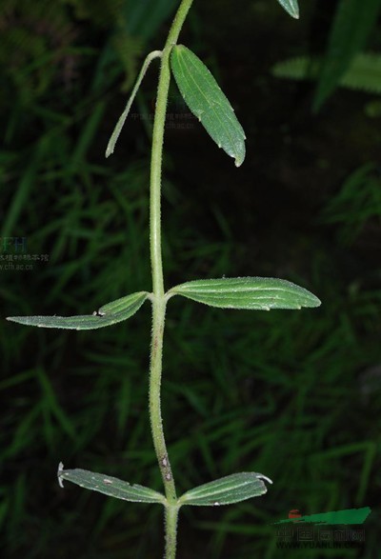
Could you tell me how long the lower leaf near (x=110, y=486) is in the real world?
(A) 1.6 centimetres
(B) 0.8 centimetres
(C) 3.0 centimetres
C
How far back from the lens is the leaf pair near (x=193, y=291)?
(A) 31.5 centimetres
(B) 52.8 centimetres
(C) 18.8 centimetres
A
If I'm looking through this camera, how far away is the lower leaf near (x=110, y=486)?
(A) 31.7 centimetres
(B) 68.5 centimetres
A
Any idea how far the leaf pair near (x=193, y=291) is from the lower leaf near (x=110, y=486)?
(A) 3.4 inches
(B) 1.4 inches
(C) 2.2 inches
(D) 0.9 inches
C
